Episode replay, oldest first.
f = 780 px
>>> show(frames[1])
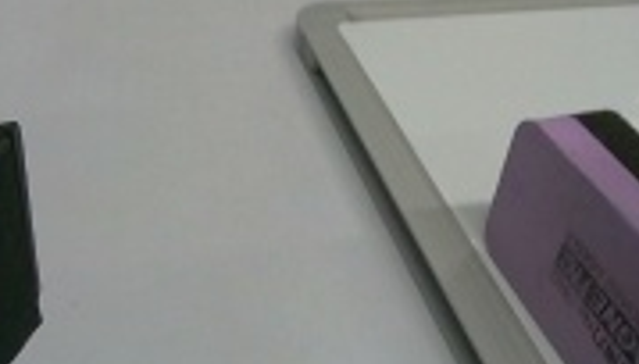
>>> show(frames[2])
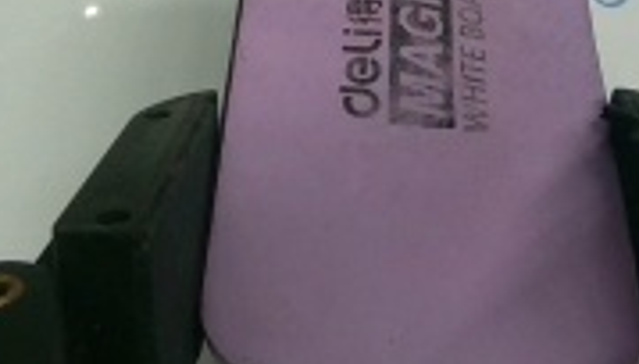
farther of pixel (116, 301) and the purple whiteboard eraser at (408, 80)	The purple whiteboard eraser at (408, 80).
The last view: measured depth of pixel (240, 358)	8 cm.
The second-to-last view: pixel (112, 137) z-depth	28 cm.
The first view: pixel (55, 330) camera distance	22 cm.
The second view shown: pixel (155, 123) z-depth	9 cm.
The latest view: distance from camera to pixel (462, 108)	10 cm.
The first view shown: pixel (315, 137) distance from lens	29 cm.
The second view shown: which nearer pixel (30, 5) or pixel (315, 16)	Pixel (315, 16).
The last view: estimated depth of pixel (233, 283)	9 cm.
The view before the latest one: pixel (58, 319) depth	22 cm.
